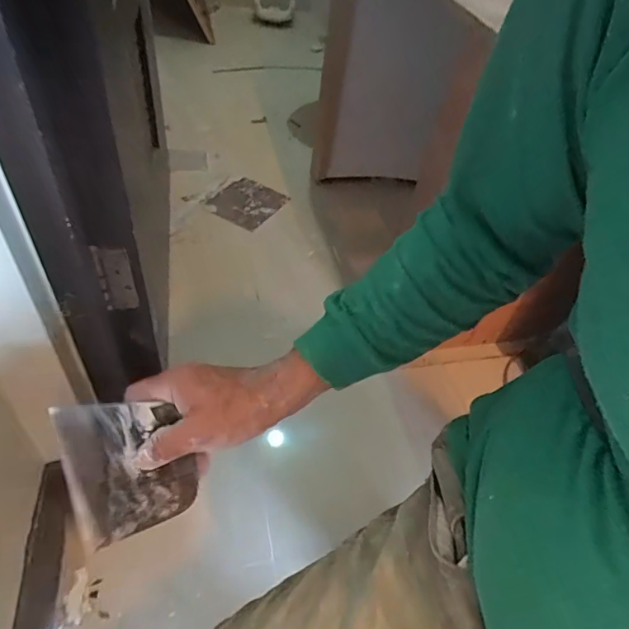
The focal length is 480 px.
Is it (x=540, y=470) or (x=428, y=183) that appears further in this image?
(x=428, y=183)

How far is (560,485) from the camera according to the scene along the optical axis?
0.805 feet

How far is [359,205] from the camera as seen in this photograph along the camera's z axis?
1226 mm

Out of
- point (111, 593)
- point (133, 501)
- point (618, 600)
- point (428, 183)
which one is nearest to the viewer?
point (618, 600)

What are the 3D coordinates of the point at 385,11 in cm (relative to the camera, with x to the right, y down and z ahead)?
(13.5, -57.0, 91.2)

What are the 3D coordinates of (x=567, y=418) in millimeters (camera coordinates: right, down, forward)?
(141, 58, 270)

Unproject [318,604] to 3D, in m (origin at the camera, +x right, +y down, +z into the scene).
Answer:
(0.003, 0.199, 0.331)

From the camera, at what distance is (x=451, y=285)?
14.87 inches

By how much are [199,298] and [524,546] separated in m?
0.84

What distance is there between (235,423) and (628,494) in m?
0.26

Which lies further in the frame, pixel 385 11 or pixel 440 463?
pixel 385 11

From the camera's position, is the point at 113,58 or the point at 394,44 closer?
the point at 113,58

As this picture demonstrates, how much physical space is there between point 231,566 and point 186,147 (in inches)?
42.81

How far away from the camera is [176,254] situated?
106.2 centimetres

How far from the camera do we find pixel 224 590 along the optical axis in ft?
2.00

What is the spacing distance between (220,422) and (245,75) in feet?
5.57

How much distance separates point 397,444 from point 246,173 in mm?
975

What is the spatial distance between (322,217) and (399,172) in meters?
0.29

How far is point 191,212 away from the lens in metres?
1.15

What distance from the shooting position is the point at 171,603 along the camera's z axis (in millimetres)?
589

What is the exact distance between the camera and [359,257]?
3.753 feet

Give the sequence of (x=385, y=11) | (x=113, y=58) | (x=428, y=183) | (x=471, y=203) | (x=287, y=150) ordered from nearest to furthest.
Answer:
(x=471, y=203) → (x=113, y=58) → (x=385, y=11) → (x=428, y=183) → (x=287, y=150)

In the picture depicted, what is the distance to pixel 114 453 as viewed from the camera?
0.39m
